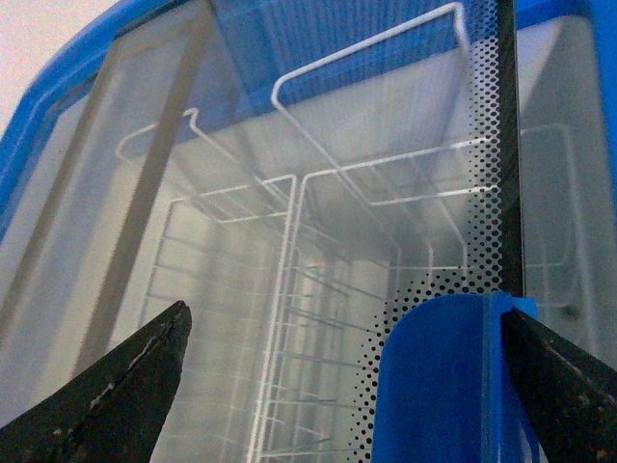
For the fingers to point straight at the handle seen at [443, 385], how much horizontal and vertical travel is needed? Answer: 2.5 centimeters to the right, 1.0 centimeters down.
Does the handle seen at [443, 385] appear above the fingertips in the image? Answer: No.
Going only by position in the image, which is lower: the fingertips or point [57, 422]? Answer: Point [57, 422].
